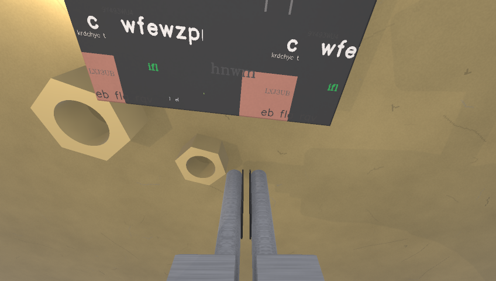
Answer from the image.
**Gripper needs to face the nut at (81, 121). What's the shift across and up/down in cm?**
Left: 8.8 centimetres / up: 3.6 centimetres.

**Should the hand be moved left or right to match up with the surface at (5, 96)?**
Left.

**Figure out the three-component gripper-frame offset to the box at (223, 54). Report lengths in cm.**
Left: 0.7 centimetres / up: 7.1 centimetres / back: 2.6 centimetres.

